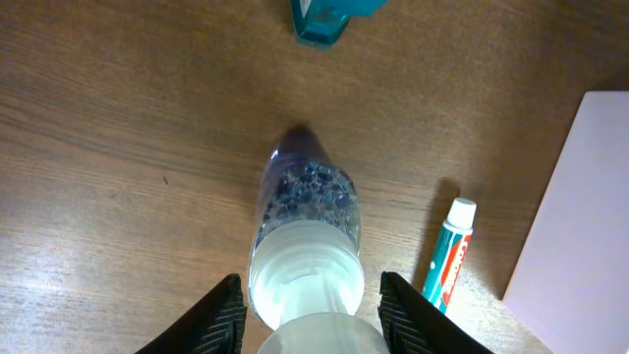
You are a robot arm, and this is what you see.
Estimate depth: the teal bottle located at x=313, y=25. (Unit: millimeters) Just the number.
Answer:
166
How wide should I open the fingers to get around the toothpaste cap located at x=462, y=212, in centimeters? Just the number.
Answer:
1.7
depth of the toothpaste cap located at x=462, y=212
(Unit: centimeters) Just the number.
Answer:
23.7
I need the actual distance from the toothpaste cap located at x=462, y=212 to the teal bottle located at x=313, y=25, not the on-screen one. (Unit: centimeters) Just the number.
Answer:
16.9
